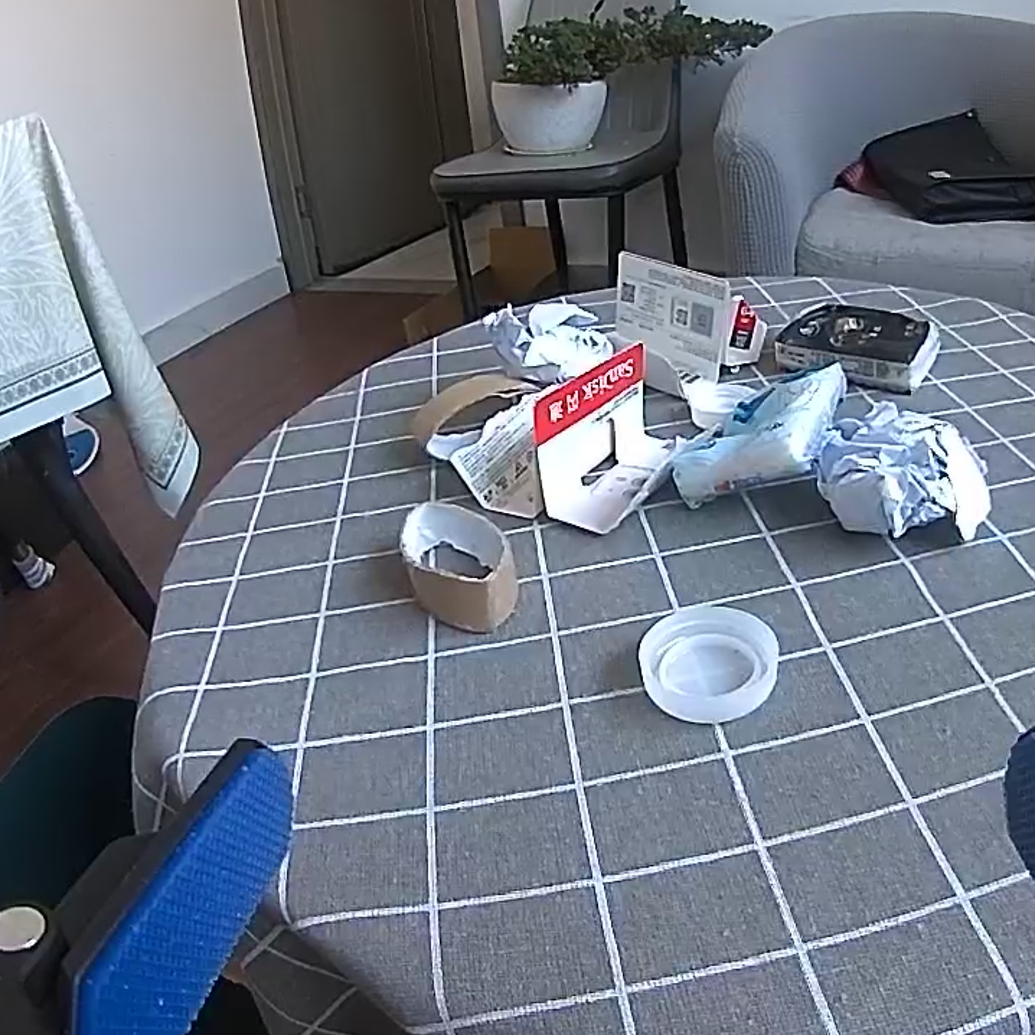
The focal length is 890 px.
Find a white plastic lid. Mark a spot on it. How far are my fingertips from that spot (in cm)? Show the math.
Where the fingertips would meet: pixel (653, 724), depth: about 12.9 cm
White plastic lid: pixel (708, 663), depth: about 25.9 cm
Ahead = object depth - fingertip depth = 25.9 - 12.9 = 13.0 cm
Right of the fingertips: about 1.7 cm
Down from the fingertips: about 1.8 cm
Total distance = sqrt(ahead^2 + right^2 + down^2) = sqrt(13.0^2 + 1.7^2 + 1.8^2) = 13.2 cm
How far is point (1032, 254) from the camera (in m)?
1.109
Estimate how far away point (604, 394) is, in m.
0.353
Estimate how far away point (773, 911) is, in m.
0.186
